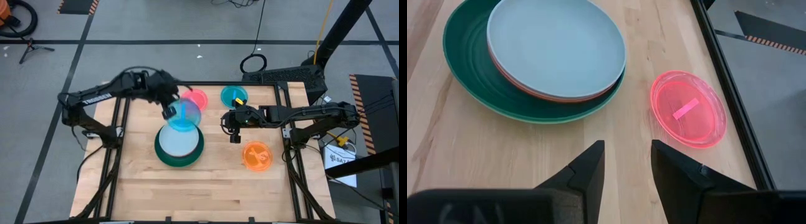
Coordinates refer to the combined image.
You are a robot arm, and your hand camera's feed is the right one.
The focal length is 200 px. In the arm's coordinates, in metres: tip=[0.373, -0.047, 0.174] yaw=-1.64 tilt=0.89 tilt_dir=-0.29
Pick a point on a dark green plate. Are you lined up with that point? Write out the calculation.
Dark green plate: pixel (466, 81)
Going straight down, the gripper lands at: (580, 191)
Error right in the image ~ -0.150 m
Error up in the image ~ 0.111 m
Image right, in the arm's axes = (cos(yaw), sin(yaw)) = (cos(-1.64), sin(-1.64)) = (-0.069, -0.998)
Image up, in the arm's axes = (-sin(yaw), cos(yaw)) = (0.998, -0.069)
Move = error right * image right + error up * image up = -0.150 * (-0.069, -0.998) + 0.111 * (0.998, -0.069) = (0.121, 0.142) m
New position = tip + move = (0.373, -0.047) + (0.121, 0.142) = (0.494, 0.095) m
Length of the move = sqrt(0.121**2 + 0.142**2) = 0.187 m
Lined up (within 0.02 m)? 0.187 >= 0.02, so no
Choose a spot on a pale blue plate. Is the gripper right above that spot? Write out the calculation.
Pale blue plate: pixel (557, 46)
Going straight down, the gripper lands at: (580, 191)
Error right in the image ~ -0.055 m
Error up in the image ~ 0.195 m
Image right, in the arm's axes = (cos(yaw), sin(yaw)) = (cos(-1.64), sin(-1.64)) = (-0.069, -0.998)
Image up, in the arm's axes = (-sin(yaw), cos(yaw)) = (0.998, -0.069)
Move = error right * image right + error up * image up = -0.055 * (-0.069, -0.998) + 0.195 * (0.998, -0.069) = (0.198, 0.041) m
New position = tip + move = (0.373, -0.047) + (0.198, 0.041) = (0.571, -0.006) m
Length of the move = sqrt(0.198**2 + 0.041**2) = 0.202 m
Lined up (within 0.02 m)? 0.202 >= 0.02, so no
